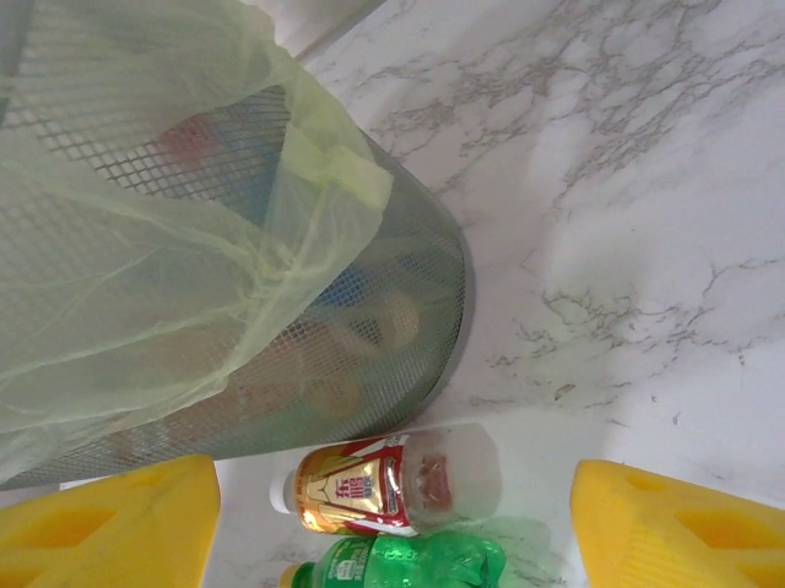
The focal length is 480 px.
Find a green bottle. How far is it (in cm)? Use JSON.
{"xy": [448, 557], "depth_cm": 26.7}
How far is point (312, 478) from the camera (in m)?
0.32
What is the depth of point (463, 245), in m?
0.35
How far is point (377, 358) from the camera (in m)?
0.26
